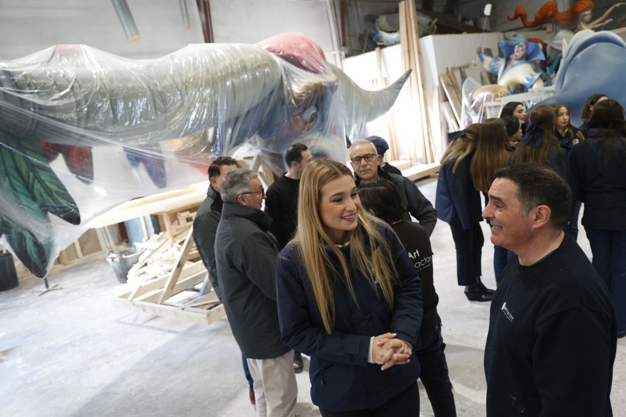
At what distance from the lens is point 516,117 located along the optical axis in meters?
4.34

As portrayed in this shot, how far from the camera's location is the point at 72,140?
3.05m

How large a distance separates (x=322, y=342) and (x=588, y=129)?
98.3 inches

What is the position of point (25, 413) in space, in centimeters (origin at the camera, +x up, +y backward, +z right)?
(-141, -346, -197)

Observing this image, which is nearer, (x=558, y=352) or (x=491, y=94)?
(x=558, y=352)

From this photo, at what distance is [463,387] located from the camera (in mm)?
2996

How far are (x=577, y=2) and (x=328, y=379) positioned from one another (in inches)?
547

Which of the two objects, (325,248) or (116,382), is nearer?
(325,248)

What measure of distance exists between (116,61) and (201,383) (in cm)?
230

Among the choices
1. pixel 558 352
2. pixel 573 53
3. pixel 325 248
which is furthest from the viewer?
pixel 573 53

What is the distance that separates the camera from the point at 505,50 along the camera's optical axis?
1060cm

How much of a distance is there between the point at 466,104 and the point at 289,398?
8621 millimetres

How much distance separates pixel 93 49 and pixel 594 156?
338cm

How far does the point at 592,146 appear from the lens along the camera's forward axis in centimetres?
310

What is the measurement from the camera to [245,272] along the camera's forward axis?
2330 millimetres

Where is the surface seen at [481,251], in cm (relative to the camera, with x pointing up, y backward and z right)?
(-36, -426, 142)

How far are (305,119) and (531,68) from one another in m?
7.42

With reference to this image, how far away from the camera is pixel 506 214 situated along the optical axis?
4.56 ft

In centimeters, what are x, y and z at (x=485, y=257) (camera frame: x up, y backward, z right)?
(-50, -511, 175)

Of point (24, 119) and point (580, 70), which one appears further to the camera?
point (580, 70)

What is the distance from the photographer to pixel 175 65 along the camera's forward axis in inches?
146

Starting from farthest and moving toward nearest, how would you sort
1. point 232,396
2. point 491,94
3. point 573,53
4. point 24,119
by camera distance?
point 491,94, point 573,53, point 232,396, point 24,119

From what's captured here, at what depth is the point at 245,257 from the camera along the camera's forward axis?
2.31m
